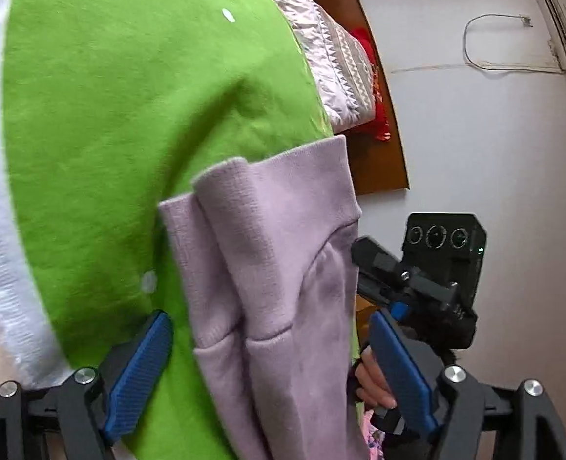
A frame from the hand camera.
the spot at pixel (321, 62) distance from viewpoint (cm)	100.0
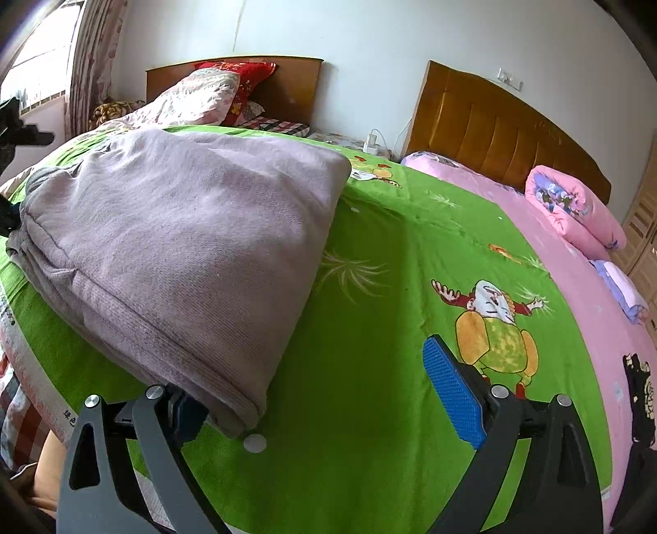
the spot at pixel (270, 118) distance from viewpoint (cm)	135.7
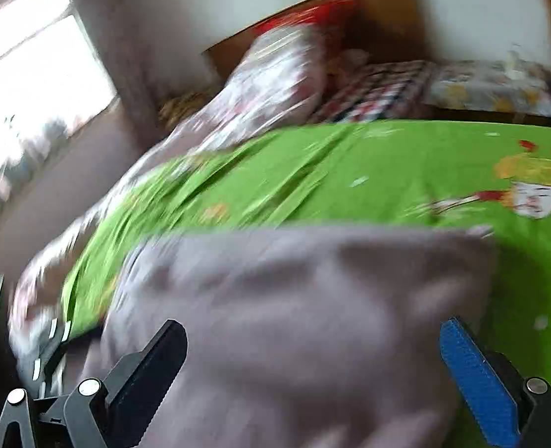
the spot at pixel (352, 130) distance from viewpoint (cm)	42.2
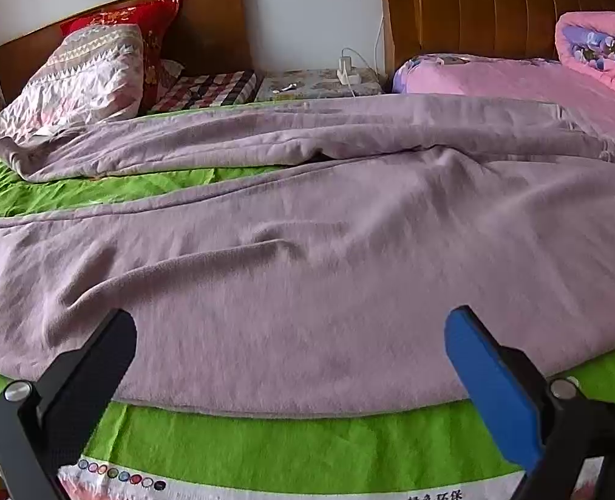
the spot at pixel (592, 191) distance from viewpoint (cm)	29.4
